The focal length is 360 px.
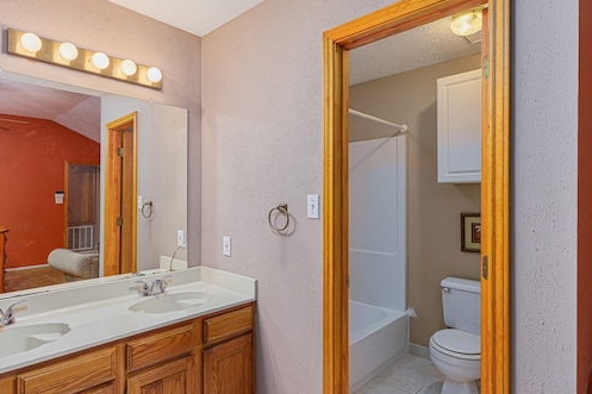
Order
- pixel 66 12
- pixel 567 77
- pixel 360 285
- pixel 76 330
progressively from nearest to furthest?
pixel 567 77, pixel 76 330, pixel 66 12, pixel 360 285

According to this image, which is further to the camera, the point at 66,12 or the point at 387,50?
the point at 387,50

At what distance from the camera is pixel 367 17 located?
162 centimetres

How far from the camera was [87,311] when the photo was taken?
177 centimetres

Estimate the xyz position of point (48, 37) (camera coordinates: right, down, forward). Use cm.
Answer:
(-125, -80, 173)

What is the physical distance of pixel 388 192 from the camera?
3.26 metres

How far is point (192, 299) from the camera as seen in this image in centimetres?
216

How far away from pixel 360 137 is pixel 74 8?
8.08ft

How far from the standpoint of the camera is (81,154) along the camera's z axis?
1.91 meters

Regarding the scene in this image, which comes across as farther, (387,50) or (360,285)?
(360,285)

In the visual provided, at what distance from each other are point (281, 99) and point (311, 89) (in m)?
0.21

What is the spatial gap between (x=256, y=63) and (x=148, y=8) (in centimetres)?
70

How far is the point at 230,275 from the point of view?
2.23m

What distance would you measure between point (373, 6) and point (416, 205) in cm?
193

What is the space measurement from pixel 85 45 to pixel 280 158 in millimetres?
1214

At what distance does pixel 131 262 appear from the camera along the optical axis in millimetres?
2104

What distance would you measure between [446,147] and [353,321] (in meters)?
1.58

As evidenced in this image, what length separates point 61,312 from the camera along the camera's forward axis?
1.71 metres

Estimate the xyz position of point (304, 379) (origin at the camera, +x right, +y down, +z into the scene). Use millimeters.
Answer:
(38, 941, 1855)

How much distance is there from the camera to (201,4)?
2030 mm

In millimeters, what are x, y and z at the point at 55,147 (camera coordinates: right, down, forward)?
(-1278, -265, 1820)

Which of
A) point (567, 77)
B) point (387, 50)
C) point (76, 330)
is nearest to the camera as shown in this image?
point (567, 77)

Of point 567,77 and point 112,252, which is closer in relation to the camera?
point 567,77
